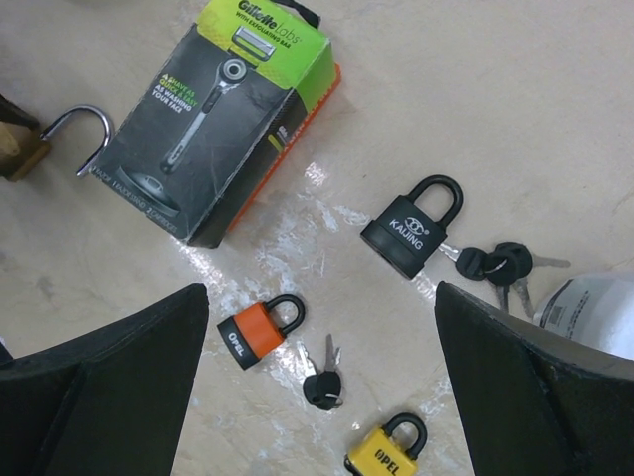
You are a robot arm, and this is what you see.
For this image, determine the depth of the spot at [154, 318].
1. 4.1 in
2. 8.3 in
1. 4.1 in
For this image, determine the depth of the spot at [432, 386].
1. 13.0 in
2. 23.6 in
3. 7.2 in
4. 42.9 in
1. 13.0 in
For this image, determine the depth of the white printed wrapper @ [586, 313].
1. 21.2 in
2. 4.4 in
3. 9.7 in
3. 9.7 in
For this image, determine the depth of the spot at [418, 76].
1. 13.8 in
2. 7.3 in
1. 13.8 in
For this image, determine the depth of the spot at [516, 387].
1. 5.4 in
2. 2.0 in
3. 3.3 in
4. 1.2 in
3. 3.3 in
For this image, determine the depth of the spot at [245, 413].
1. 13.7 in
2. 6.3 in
1. 13.7 in
